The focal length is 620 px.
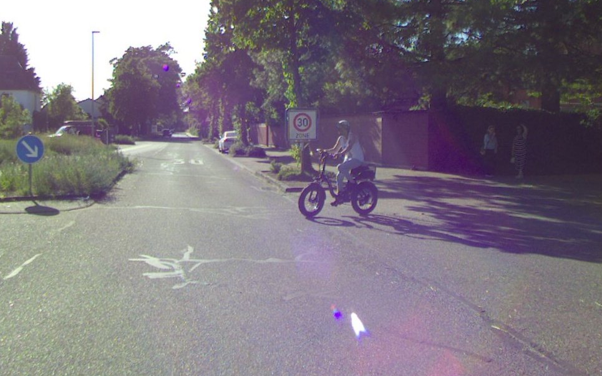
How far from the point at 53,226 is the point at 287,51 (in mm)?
10835

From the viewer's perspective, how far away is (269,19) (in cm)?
1786

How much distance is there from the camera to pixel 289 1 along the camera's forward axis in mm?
17139

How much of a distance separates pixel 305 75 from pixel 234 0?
5552 mm

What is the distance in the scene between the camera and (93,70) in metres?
44.5

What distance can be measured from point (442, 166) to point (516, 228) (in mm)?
10543

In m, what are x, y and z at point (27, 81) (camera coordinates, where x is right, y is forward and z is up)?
(-34.73, 74.28, 12.84)

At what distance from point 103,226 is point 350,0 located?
33.5 ft

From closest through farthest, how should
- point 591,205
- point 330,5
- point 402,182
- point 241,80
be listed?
point 591,205, point 402,182, point 330,5, point 241,80

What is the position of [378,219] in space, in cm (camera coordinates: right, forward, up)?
(128, 1085, -50)

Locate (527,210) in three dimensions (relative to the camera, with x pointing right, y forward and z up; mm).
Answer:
(4201, 12525, -373)

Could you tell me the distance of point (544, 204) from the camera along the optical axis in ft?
44.3

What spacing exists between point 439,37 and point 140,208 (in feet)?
33.2

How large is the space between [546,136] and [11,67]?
6927 centimetres

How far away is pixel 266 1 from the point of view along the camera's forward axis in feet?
57.8

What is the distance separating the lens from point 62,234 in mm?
8266

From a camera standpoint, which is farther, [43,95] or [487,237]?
[43,95]

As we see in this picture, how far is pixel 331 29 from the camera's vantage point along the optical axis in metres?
16.7

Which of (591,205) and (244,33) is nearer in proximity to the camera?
(591,205)

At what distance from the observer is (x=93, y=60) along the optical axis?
4451 cm

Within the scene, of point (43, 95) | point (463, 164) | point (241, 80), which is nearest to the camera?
point (463, 164)

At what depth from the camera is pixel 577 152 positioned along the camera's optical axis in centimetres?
2529

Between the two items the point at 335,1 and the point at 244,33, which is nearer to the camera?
the point at 244,33
